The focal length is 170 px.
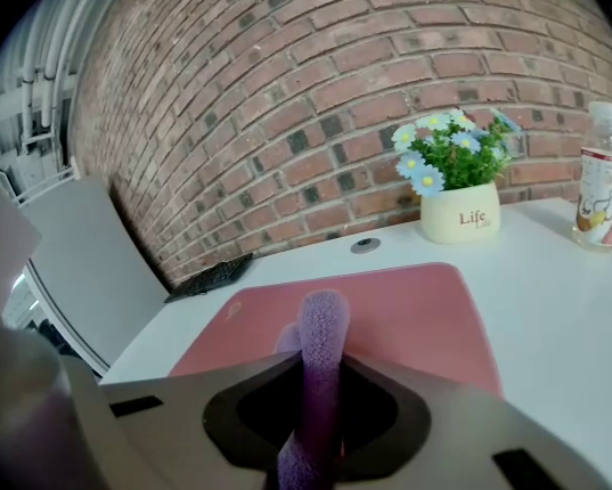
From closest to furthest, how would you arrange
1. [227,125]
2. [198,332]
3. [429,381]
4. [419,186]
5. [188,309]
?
1. [429,381]
2. [419,186]
3. [198,332]
4. [227,125]
5. [188,309]

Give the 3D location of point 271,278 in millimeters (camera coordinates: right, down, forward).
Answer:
(-72, 70, 353)

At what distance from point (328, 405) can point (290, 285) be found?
0.22m

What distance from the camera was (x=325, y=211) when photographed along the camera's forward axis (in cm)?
40.0

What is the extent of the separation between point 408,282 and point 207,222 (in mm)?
589

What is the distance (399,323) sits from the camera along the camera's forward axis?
0.14 metres

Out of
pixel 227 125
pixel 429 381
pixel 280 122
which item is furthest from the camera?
pixel 227 125

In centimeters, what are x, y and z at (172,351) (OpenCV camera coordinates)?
(-26.9, 19.9, 25.6)

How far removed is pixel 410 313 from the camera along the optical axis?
13.9 centimetres

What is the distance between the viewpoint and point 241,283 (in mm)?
407

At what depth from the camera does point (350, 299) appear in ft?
0.65

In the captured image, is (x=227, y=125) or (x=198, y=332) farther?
(x=227, y=125)

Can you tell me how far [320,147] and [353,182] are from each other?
0.10 m

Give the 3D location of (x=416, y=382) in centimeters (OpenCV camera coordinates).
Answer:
(4.8, 5.9, 5.2)

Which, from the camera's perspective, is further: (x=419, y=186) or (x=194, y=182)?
(x=194, y=182)

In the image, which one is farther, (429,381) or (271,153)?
(271,153)

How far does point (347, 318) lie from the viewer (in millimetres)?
96

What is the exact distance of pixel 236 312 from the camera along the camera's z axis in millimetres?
282

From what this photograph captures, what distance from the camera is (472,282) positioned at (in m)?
0.13

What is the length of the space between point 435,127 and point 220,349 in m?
0.38

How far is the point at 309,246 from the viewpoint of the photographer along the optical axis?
0.43 meters

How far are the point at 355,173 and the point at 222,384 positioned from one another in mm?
376

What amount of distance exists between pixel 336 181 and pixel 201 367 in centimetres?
41.2
